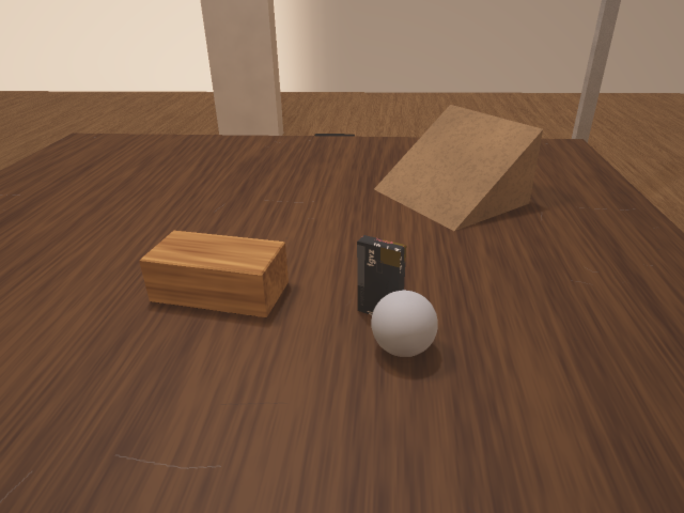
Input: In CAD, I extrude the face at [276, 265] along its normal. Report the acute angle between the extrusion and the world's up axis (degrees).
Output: 89°
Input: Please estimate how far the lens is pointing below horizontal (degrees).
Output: 30°
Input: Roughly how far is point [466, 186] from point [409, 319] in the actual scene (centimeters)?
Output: 21.6 centimeters
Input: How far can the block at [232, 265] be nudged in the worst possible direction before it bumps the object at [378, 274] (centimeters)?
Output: 5.6 centimeters
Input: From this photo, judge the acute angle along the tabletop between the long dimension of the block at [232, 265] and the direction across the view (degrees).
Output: 14°
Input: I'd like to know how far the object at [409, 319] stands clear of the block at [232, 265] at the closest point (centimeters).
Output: 7.2 centimeters
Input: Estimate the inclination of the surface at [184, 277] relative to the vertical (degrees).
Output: 0°
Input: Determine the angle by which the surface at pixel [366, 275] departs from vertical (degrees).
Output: 0°
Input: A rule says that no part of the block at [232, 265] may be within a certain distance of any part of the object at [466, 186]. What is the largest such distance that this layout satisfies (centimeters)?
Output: 15.5 centimeters
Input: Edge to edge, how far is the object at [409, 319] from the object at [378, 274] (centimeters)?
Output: 0.5 centimeters
